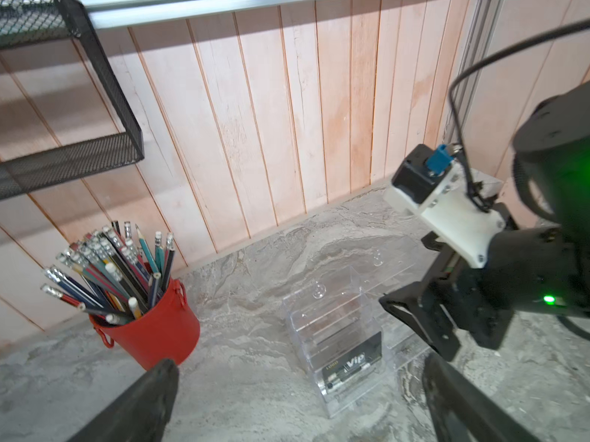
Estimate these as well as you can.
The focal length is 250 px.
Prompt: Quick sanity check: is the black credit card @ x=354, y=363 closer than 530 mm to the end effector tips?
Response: Yes

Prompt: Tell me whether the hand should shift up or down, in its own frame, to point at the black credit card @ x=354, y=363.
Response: Down

